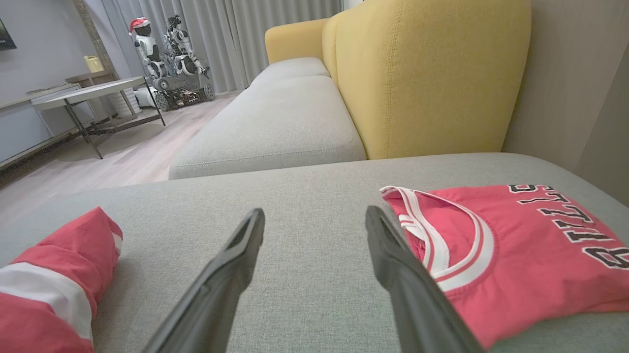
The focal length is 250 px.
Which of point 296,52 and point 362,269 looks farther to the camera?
point 296,52

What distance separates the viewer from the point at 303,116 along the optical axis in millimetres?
817

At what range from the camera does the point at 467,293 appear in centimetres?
20.3

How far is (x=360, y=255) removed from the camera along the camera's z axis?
0.27 metres

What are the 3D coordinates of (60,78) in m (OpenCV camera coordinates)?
(-2.645, -1.031, 2.520)

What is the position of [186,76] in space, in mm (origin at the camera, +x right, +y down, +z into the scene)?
(-1611, -1257, 3202)

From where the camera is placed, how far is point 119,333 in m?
0.22

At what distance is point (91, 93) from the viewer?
1.78 m

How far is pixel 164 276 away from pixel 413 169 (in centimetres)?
39.8

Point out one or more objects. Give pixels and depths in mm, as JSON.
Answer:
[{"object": "garment", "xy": [46, 282], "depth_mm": 193}]

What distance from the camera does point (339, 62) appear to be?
1329 millimetres

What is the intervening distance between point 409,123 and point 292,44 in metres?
2.55

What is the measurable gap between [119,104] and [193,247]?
353.4cm

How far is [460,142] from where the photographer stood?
593mm

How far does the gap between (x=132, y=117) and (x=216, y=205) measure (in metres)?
3.29

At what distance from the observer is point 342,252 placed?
277mm

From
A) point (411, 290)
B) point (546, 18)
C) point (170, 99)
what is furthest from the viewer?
point (170, 99)

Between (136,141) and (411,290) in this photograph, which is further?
(136,141)
